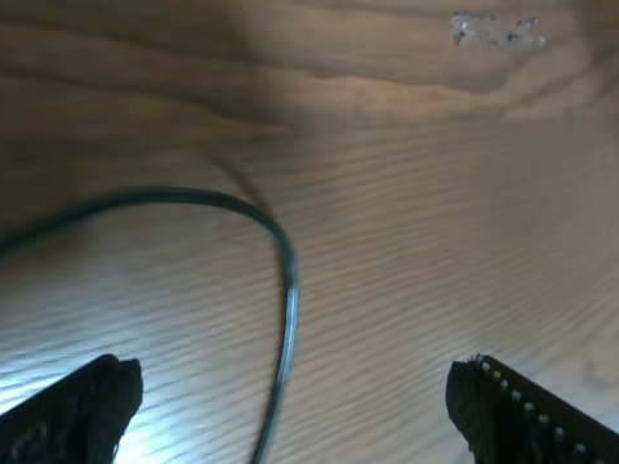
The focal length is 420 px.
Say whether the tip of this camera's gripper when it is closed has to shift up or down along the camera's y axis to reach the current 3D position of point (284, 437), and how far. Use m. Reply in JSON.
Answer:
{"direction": "down", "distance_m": 0.049}

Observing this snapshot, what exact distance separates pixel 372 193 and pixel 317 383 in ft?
0.273

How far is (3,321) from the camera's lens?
0.366 feet

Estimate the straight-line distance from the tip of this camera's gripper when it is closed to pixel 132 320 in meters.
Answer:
0.064

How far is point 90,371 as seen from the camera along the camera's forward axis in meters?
0.082

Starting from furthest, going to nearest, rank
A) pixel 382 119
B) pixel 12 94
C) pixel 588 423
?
pixel 382 119, pixel 12 94, pixel 588 423

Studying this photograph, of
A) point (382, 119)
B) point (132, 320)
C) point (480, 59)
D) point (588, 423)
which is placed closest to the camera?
point (588, 423)

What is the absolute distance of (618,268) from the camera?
0.328m

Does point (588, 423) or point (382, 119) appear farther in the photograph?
point (382, 119)

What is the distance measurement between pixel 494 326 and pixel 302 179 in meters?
0.154

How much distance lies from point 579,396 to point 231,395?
0.935 ft

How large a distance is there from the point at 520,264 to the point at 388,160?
0.403 feet

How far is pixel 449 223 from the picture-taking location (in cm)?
21.1

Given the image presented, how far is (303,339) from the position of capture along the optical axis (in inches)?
6.63

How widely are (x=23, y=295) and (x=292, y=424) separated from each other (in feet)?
0.359

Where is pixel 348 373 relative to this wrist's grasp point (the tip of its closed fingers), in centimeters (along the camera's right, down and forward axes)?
(2.1, 2.8, 8.8)

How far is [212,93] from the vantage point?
138 mm

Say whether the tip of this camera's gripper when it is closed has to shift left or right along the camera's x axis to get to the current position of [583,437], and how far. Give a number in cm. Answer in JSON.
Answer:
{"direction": "right", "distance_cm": 4.4}

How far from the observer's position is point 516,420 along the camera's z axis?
0.077 m

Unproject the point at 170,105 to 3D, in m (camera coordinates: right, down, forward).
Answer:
(-0.044, -0.040, 0.131)

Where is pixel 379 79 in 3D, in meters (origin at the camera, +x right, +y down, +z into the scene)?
(0.030, -0.065, 0.178)

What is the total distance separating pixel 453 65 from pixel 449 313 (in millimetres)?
124

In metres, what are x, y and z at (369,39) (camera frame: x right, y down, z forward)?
(0.025, -0.079, 0.173)

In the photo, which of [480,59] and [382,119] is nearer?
[382,119]

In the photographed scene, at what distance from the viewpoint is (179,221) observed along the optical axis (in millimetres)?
136

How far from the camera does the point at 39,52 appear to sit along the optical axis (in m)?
0.111

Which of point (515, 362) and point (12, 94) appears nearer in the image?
point (12, 94)
